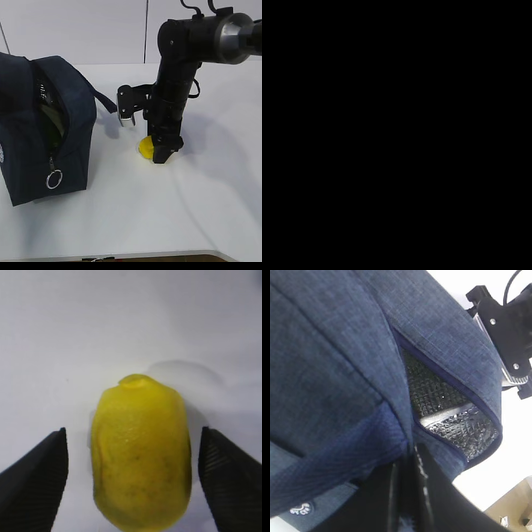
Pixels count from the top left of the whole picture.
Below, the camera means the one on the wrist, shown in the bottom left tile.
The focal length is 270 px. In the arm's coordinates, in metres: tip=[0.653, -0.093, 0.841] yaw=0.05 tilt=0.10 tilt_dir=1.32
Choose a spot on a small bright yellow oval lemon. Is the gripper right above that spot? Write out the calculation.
Small bright yellow oval lemon: pixel (140, 461)
Going straight down, the gripper lands at: (132, 447)
Error right in the image ≈ 0.001 m
Error up in the image ≈ 0.009 m, after correcting for the viewing angle (in raw pixels, the point is below the landing spot)
Image right, in the arm's axes = (cos(yaw), sin(yaw)) = (cos(0.05), sin(0.05)) = (0.999, 0.050)
Image up, in the arm's axes = (-sin(yaw), cos(yaw)) = (-0.050, 0.999)
Move = error right * image right + error up * image up = 0.001 * (0.999, 0.050) + 0.009 * (-0.050, 0.999) = (0.001, 0.009) m
New position = tip + move = (0.653, -0.093) + (0.001, 0.009) = (0.654, -0.084) m
Distance to move = sqrt(0.001^2 + 0.009^2) = 0.009 m
Lined up (within 0.02 m)? 0.009 < 0.02, so yes
